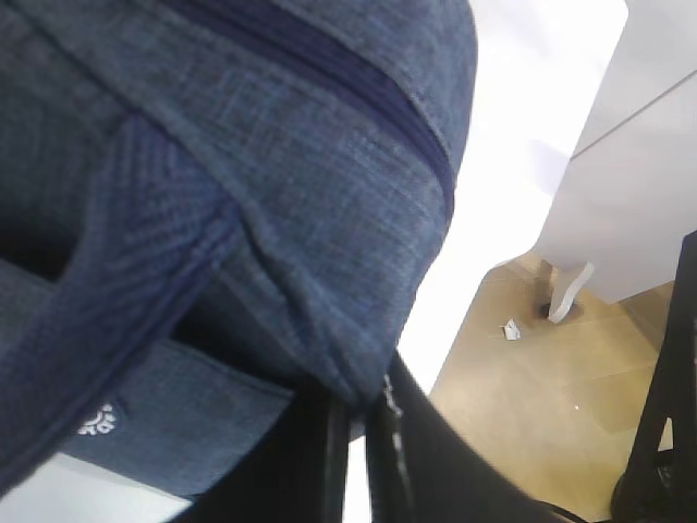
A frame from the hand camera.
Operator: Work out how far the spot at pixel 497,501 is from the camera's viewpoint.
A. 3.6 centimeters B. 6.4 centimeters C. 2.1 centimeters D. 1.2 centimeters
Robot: B
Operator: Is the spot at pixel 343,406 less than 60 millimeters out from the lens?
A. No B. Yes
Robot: A
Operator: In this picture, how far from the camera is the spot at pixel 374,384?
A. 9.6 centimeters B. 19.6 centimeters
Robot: A
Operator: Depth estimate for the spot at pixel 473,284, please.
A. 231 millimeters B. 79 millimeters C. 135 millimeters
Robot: A
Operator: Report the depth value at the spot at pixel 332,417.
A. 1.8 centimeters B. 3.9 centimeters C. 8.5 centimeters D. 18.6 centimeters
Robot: C
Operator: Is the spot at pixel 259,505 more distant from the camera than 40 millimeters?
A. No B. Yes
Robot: B
